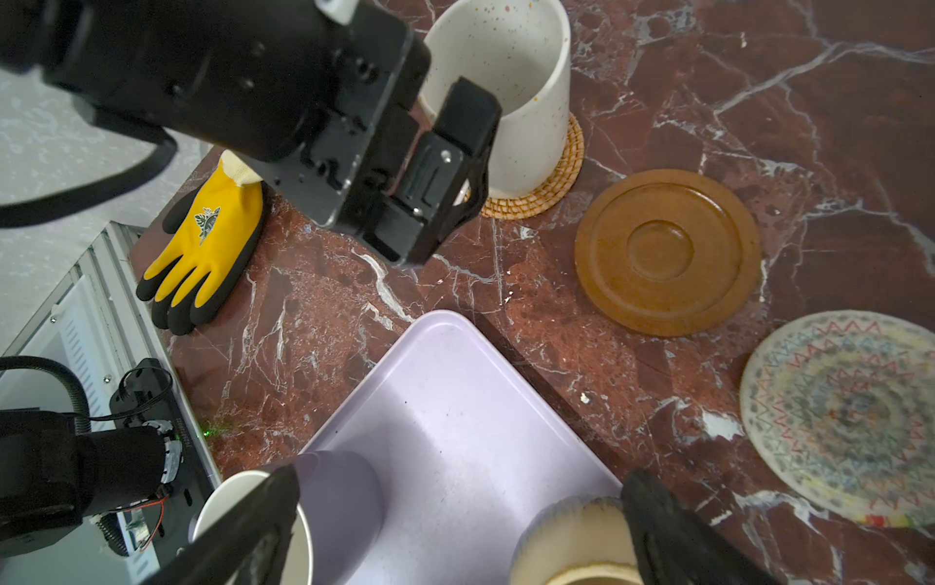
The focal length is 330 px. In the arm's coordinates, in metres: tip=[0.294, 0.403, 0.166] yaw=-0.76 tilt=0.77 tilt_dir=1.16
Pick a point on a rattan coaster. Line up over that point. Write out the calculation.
Rattan coaster: at (521, 208)
Spot straight below the gripper: (524, 427)
Error right in the picture: about 0.005 m
Error up in the picture: about 0.155 m
Picture right, in the arm's axes = (cos(yaw), sin(yaw)) = (cos(-0.76), sin(-0.76)) = (0.725, -0.689)
Picture up, in the arm's axes = (-sin(yaw), cos(yaw)) = (0.689, 0.725)
Move = error right * picture right + error up * picture up = 0.005 * (0.725, -0.689) + 0.155 * (0.689, 0.725) = (0.110, 0.109) m
Goal = tip + move = (0.294, 0.403) + (0.110, 0.109) = (0.404, 0.512) m
Distance to move = sqrt(0.110^2 + 0.109^2) = 0.155 m
Lined up to begin with (within 0.02 m)? 0.155 >= 0.02, so no
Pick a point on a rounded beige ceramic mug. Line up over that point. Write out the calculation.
Rounded beige ceramic mug: at (501, 43)
Spot straight below the gripper: (524, 427)
Error right in the picture: about 0.004 m
Error up in the picture: about 0.235 m
Picture right, in the arm's axes = (cos(yaw), sin(yaw)) = (cos(-0.76), sin(-0.76)) = (0.725, -0.689)
Picture up, in the arm's axes = (-sin(yaw), cos(yaw)) = (0.689, 0.725)
Move = error right * picture right + error up * picture up = 0.004 * (0.725, -0.689) + 0.235 * (0.689, 0.725) = (0.165, 0.168) m
Goal = tip + move = (0.294, 0.403) + (0.165, 0.168) = (0.459, 0.571) m
Distance to move = sqrt(0.165^2 + 0.168^2) = 0.235 m
Lined up to begin with (within 0.02 m)? 0.235 >= 0.02, so no
